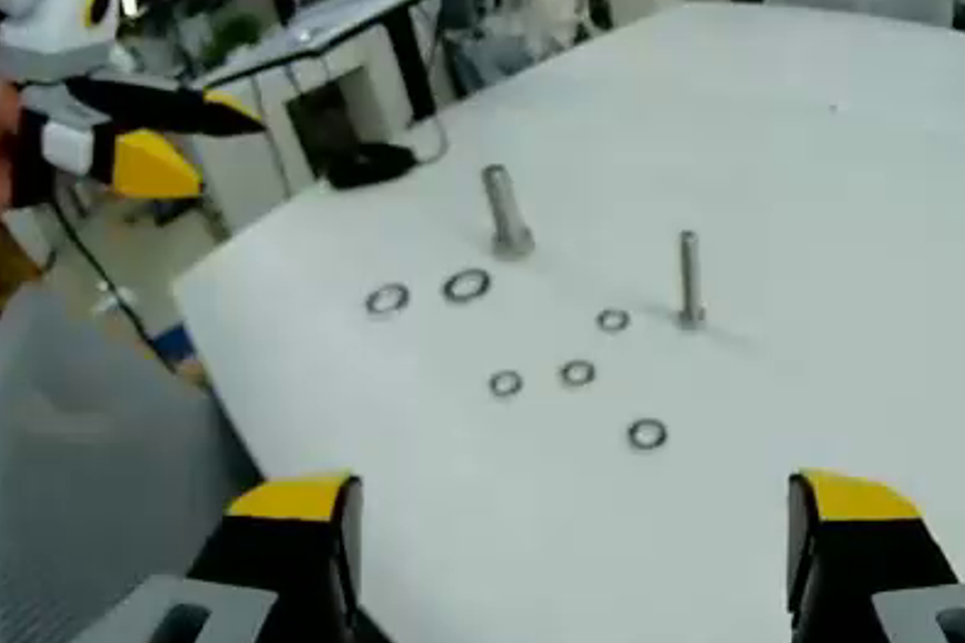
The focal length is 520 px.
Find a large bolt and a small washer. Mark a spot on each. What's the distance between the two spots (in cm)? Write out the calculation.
Large bolt: at (511, 235), depth ≈ 37.1 cm
Small washer: at (646, 436), depth ≈ 23.5 cm
Offset across the image ≈ 12.4 cm
Depth offset = 37.1 - 23.5 = 13.6 cm
Straight-line distance = √(offset across the image² + depth offset²) = √(12.4² + 13.6²) = 18.4 cm
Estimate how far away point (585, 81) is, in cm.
69.8
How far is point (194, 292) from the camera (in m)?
0.439
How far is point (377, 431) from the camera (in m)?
0.267
